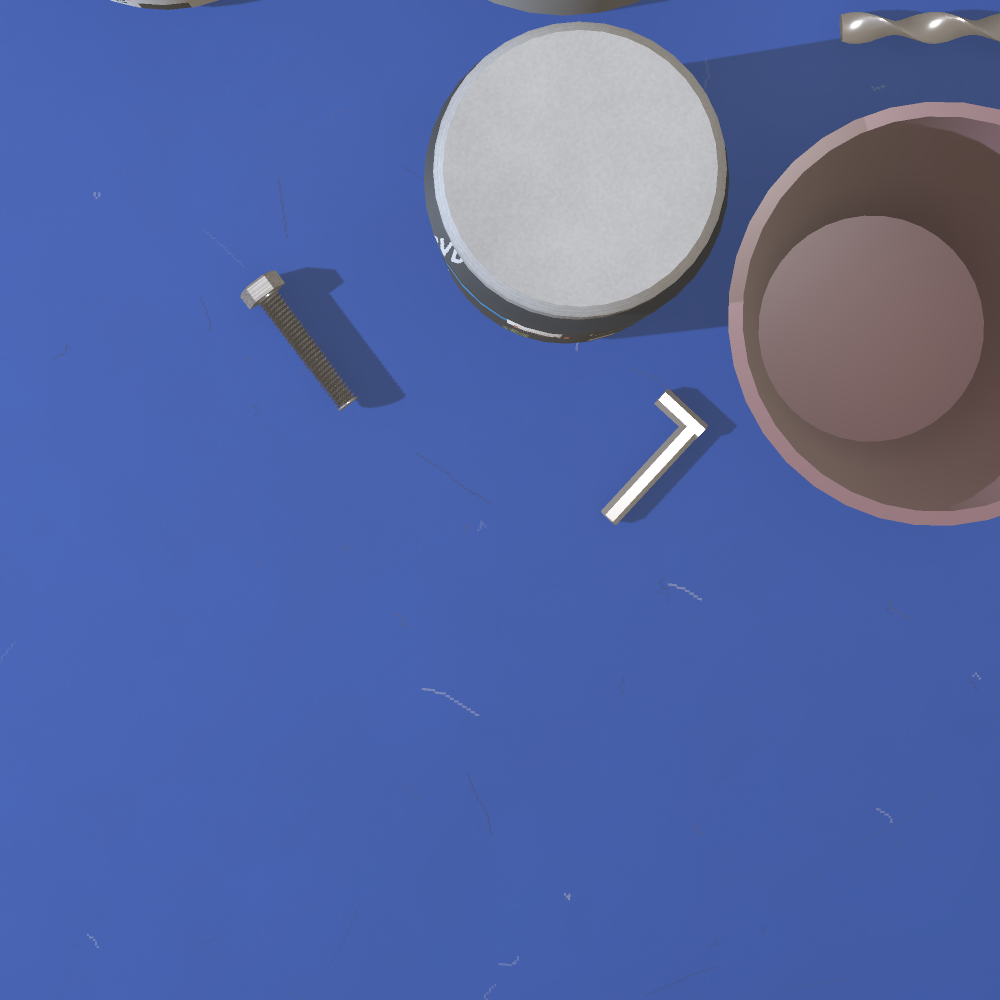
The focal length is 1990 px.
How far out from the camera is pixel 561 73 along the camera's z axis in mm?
392

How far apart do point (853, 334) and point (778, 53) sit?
0.07 meters

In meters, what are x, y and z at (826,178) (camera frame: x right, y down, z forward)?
(0.071, -0.070, 0.433)

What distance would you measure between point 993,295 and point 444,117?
15.6cm

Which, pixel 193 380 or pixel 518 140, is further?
pixel 193 380

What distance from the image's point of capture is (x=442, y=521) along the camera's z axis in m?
0.49

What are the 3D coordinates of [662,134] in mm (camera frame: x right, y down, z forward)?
(32, -72, 393)

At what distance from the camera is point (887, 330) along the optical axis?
1.594ft

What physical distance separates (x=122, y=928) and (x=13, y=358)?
14.5 centimetres

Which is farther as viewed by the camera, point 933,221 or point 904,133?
point 933,221

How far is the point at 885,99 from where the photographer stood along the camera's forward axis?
19.18 inches

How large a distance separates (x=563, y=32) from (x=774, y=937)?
234 mm

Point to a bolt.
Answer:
(296, 335)

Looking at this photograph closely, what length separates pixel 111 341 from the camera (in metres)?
0.49

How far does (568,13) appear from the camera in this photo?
1.587ft

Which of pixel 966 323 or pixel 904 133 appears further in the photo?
pixel 966 323

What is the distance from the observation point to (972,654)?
1.620 ft

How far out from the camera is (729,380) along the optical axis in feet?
1.61

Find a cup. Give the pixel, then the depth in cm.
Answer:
(881,314), 48.6 cm
